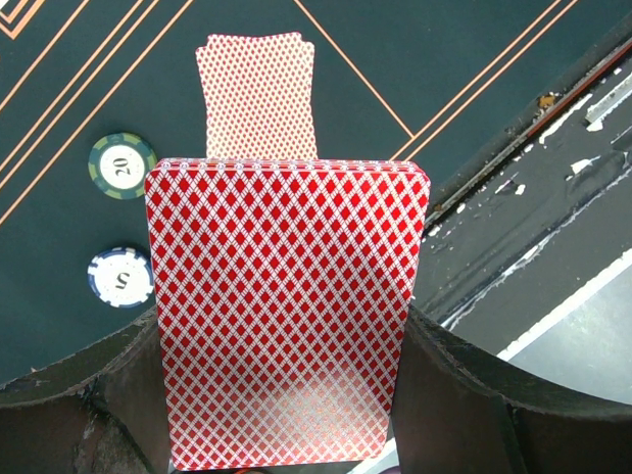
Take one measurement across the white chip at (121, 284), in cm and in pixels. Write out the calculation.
Actual size ≈ 4.0 cm
Opposite edges: (115, 249), (125, 307)
Size in the image = sqrt((125 - 115)^2 + (307 - 249)^2) = 59 px
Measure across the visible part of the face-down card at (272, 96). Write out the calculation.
Actual size ≈ 6.4 cm
Opposite edges: (204, 98), (310, 95)
Size in the image = sqrt((310 - 204)^2 + (98 - 95)^2) = 106 px
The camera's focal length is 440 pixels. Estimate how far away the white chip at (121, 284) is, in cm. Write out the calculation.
Distance from the camera = focal length * actual size / size in the image = 440 * 4.0 / 59 = 29.8 cm
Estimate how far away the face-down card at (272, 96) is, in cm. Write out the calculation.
Distance from the camera = focal length * actual size / size in the image = 440 * 6.4 / 106 = 26.6 cm
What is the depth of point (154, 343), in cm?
10.2
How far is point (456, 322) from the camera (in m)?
0.328
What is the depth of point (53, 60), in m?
0.252
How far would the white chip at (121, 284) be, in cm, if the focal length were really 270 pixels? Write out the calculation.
Distance from the camera = focal length * actual size / size in the image = 270 * 4.0 / 59 = 18.3 cm
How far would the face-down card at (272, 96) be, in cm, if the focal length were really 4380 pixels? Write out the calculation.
Distance from the camera = focal length * actual size / size in the image = 4380 * 6.4 / 106 = 264.5 cm
